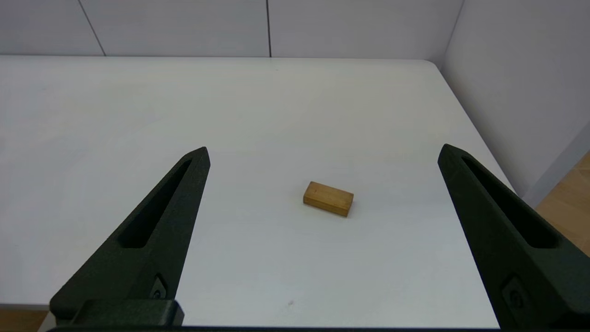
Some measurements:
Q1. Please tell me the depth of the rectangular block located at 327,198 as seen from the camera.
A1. around 0.355m

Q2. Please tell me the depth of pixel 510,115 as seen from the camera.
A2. around 0.415m

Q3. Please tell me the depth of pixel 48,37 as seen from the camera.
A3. around 0.656m

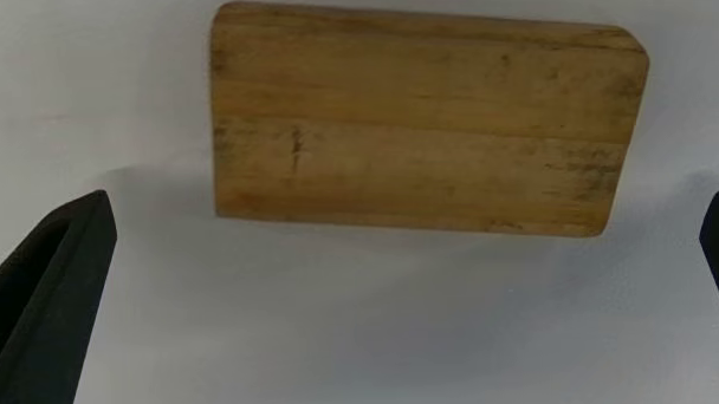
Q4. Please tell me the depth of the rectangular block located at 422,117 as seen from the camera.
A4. around 0.114m

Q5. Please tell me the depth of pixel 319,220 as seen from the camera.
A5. around 0.123m

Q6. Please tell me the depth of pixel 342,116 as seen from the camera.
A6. around 0.114m

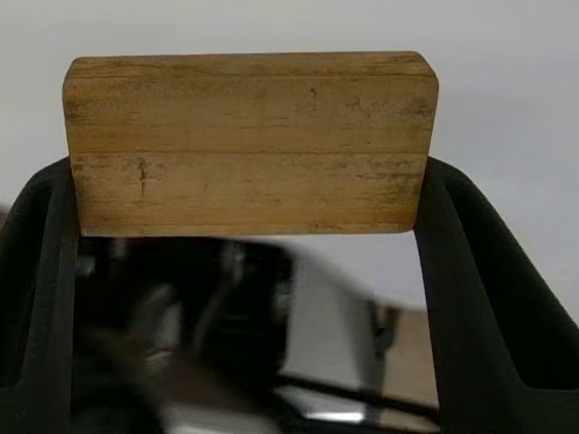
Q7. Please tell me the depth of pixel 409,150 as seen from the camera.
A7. around 0.130m

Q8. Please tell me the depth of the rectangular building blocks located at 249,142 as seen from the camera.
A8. around 0.125m

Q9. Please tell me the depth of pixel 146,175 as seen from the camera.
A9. around 0.126m

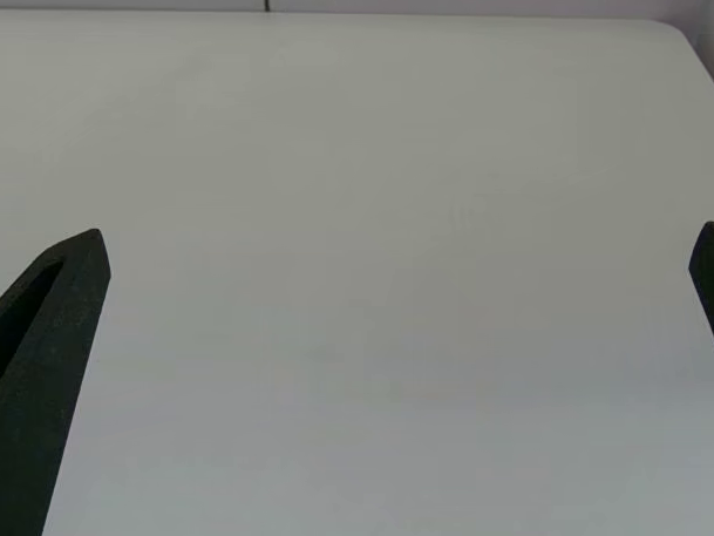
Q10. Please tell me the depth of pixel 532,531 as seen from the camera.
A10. around 0.329m

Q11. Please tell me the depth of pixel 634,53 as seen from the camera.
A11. around 0.654m

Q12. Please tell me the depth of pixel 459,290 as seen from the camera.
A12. around 0.440m

